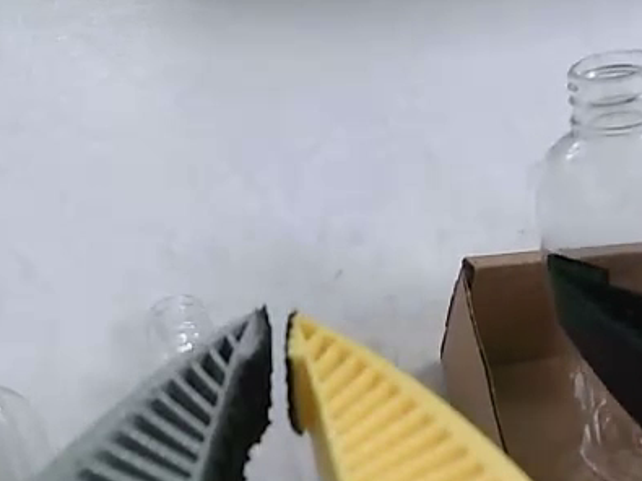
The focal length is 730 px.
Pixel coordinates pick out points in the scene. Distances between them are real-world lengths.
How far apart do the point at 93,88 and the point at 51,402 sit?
14.9 cm

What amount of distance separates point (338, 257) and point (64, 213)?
0.344 ft

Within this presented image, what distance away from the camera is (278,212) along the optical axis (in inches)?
11.11

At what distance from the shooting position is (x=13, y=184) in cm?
28.5

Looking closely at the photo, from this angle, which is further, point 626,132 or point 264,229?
point 264,229

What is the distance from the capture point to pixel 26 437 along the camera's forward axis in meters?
0.22

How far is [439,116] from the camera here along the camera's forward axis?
1.055ft

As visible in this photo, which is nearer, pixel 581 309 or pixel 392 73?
pixel 581 309

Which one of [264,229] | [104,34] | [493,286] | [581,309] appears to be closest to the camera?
[581,309]

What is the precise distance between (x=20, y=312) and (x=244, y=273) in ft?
0.25

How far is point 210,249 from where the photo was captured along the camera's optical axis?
27.0 centimetres

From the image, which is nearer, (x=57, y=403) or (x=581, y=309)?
(x=581, y=309)

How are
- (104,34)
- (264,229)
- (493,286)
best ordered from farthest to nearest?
(104,34) → (264,229) → (493,286)

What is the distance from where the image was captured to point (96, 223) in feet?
0.90

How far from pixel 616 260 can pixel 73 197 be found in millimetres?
204

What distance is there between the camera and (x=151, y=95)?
0.32 metres

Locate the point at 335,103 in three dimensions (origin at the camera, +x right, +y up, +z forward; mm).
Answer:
(7, 61, 324)

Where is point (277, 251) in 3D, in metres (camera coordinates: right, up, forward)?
(-0.016, -0.004, 0.271)

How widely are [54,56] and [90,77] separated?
2.4cm

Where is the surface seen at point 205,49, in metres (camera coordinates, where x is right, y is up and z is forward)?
(-0.055, 0.090, 0.342)

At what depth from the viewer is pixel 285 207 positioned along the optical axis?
0.28 m

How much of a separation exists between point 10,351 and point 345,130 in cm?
15.6

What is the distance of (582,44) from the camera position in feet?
1.18
